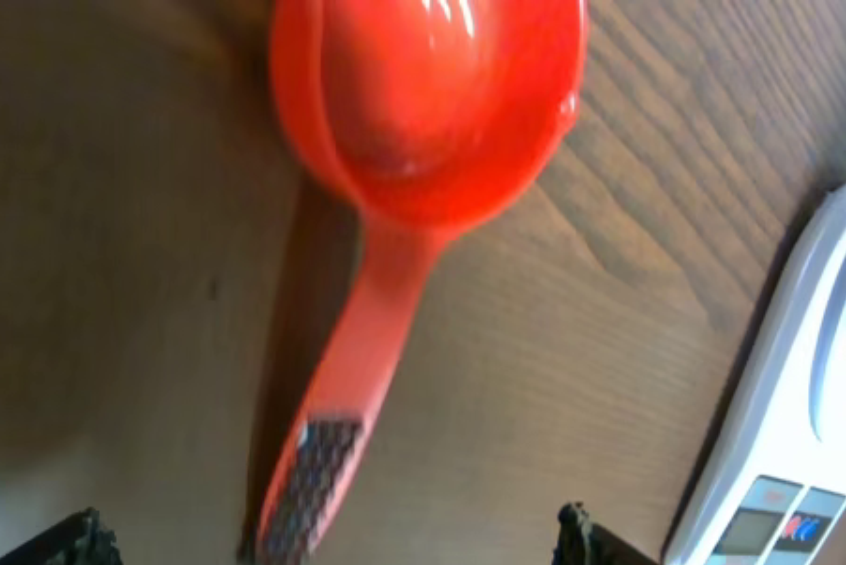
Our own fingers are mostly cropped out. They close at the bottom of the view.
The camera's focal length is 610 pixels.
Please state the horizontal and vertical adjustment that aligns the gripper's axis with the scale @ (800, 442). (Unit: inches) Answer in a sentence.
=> The gripper should go 8.1 in to the right and 3.5 in down.
